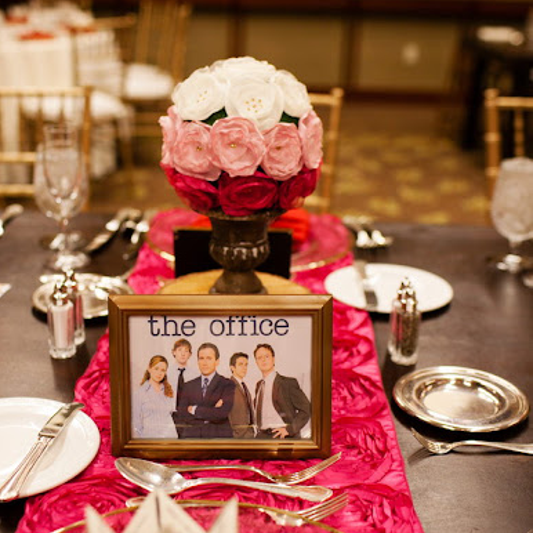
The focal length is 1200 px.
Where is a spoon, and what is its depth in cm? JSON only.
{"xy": [180, 482], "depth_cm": 110.1}
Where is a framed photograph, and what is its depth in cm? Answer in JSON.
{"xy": [220, 374], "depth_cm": 114.5}
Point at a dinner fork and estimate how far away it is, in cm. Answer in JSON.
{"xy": [264, 472], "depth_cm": 111.3}
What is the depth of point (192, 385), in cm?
114.4
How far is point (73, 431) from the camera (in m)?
1.18
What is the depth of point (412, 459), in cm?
116.9
